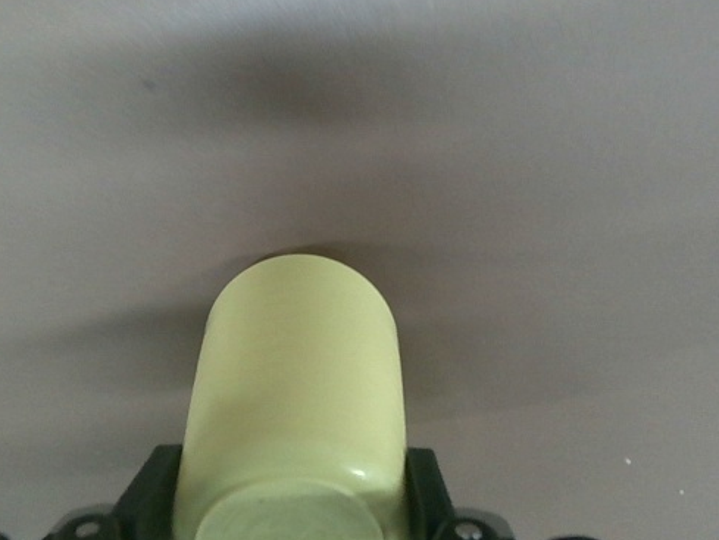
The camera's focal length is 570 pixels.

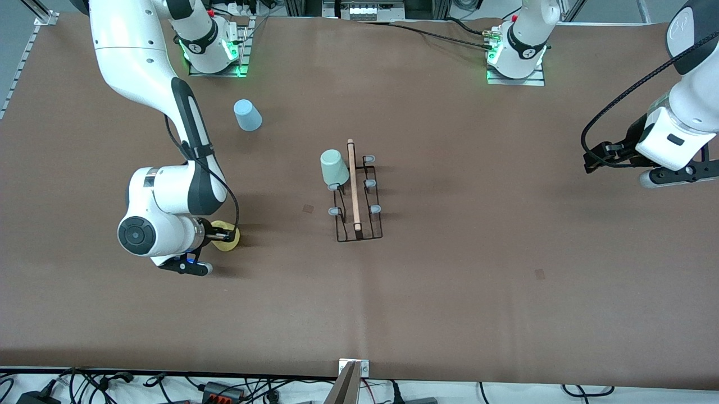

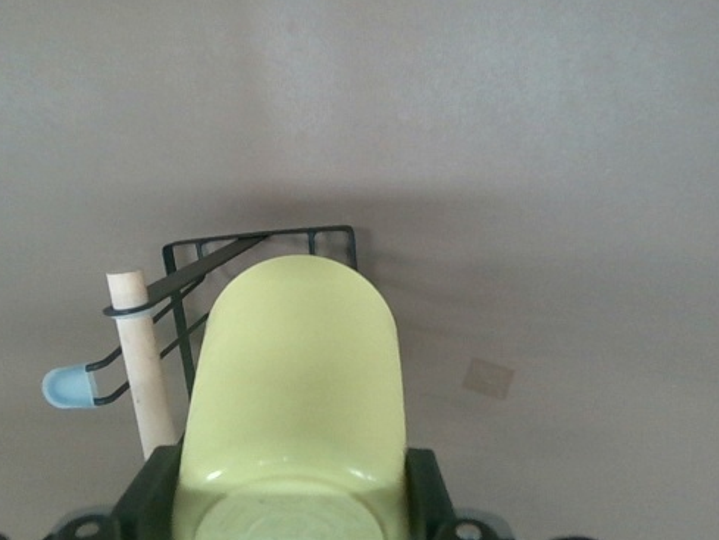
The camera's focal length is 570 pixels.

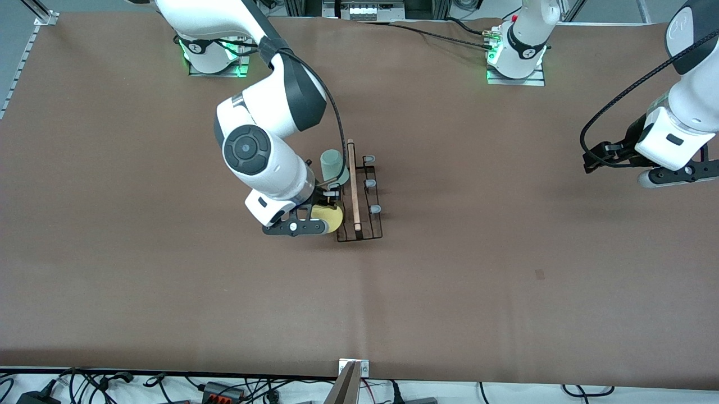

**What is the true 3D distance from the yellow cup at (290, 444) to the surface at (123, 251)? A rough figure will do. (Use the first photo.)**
108mm

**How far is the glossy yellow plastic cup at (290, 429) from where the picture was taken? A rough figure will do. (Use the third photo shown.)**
139mm

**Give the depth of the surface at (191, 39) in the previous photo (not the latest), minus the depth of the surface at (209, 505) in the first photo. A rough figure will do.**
236mm

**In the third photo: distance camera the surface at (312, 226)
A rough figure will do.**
379mm

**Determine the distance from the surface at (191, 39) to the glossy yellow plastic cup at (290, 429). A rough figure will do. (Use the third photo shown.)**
306mm

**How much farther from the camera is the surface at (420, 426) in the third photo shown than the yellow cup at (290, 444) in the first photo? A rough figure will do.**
273mm

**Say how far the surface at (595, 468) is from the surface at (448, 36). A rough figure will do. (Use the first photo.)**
186mm

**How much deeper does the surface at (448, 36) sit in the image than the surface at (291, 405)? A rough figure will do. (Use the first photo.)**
42mm

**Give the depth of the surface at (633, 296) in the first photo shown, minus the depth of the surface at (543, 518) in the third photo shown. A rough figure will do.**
-186mm

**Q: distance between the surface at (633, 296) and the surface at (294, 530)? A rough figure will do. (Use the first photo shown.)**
155mm

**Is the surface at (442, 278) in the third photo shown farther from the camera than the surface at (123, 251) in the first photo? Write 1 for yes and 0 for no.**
1

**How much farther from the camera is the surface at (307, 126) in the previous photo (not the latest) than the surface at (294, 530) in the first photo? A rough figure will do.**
235mm

